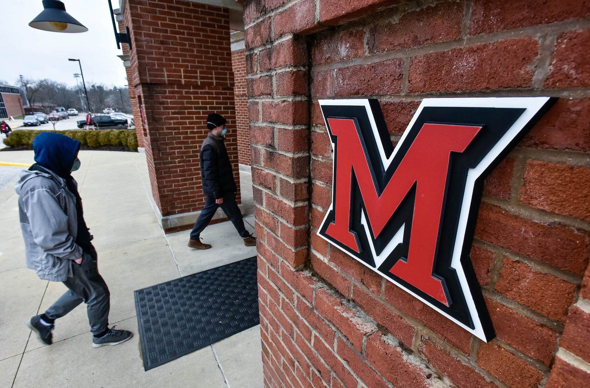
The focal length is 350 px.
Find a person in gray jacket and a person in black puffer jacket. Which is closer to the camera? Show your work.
Person in gray jacket: at (62, 240), depth ≈ 240.8 cm
Person in black puffer jacket: at (218, 185), depth ≈ 404.6 cm
Depths: 240.8 < 404.6
Answer: person in gray jacket
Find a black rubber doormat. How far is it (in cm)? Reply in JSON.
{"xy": [196, 311], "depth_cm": 314.7}
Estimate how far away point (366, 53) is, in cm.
123.9
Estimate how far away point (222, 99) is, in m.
4.781
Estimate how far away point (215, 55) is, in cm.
455.3
